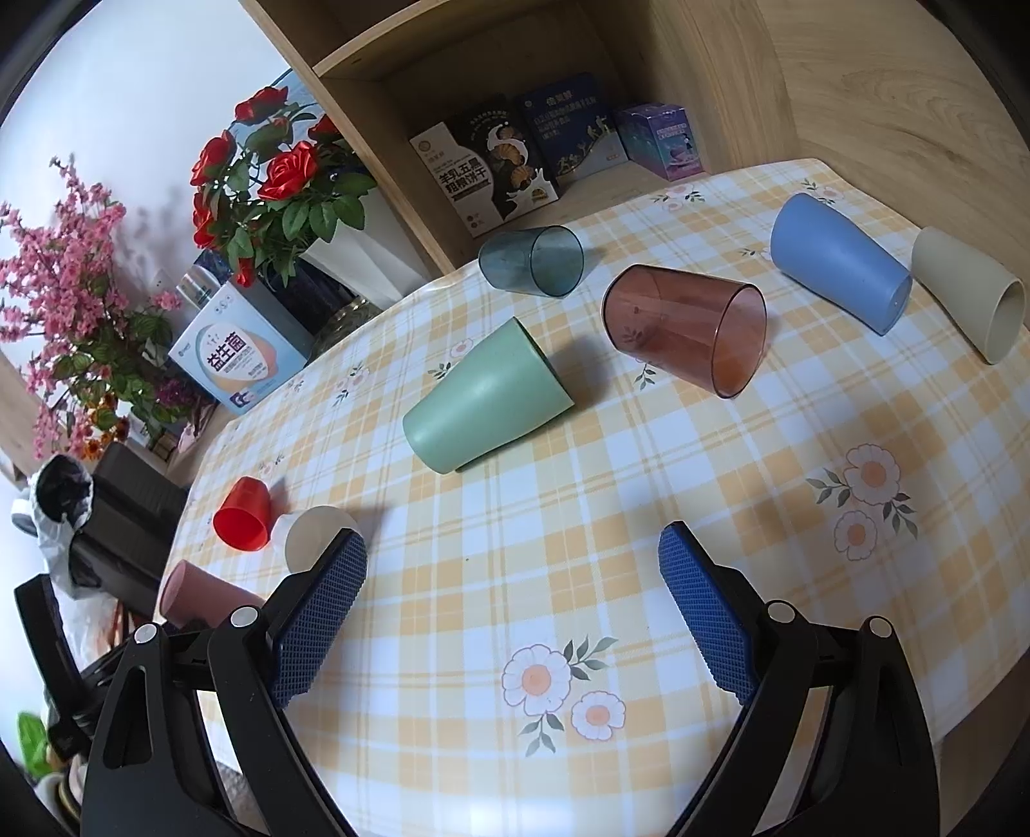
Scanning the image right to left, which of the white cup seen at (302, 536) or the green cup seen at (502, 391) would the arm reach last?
the white cup
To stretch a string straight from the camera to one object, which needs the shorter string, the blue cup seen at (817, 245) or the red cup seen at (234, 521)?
the blue cup
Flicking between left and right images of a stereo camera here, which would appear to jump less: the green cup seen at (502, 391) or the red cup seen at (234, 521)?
the red cup
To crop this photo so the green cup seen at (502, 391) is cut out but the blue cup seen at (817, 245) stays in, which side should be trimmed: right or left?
left
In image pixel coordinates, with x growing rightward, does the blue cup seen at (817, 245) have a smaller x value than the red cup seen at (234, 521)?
no
